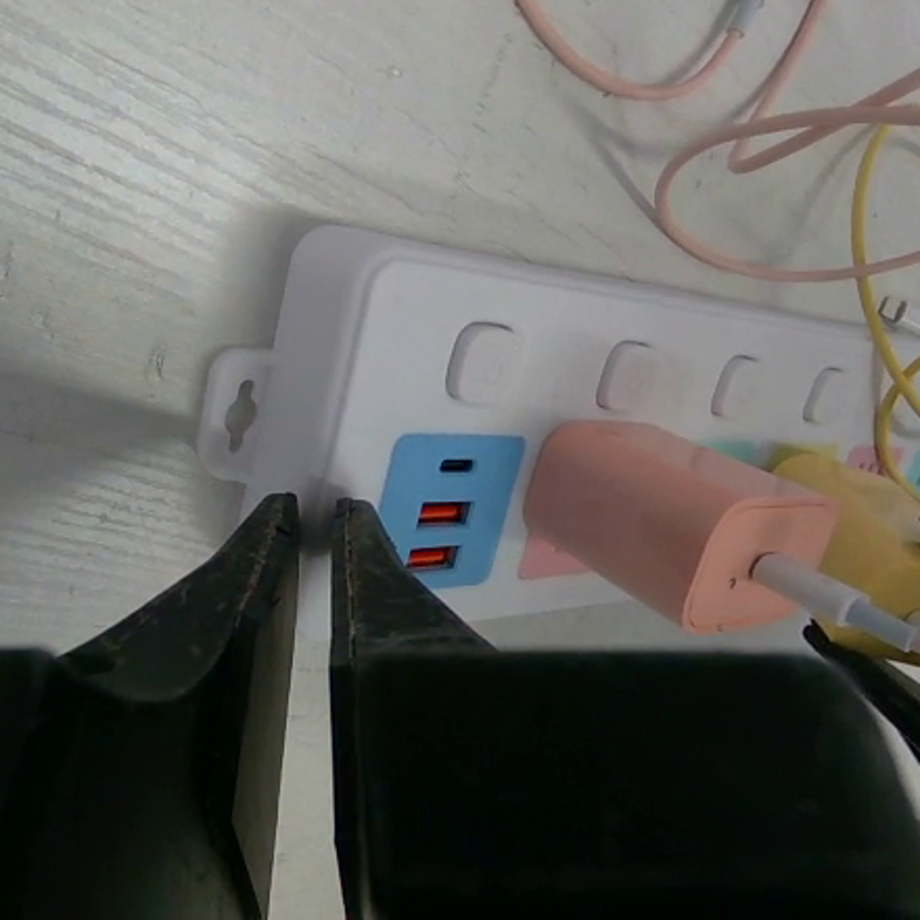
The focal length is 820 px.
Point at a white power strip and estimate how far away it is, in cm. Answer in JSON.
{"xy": [415, 350], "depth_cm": 14.8}
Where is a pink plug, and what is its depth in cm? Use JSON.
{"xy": [676, 521], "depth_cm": 14.7}
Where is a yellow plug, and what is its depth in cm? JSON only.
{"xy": [885, 555], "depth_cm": 18.5}
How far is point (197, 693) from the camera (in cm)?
6.6
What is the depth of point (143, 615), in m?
0.092
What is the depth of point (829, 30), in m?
0.217
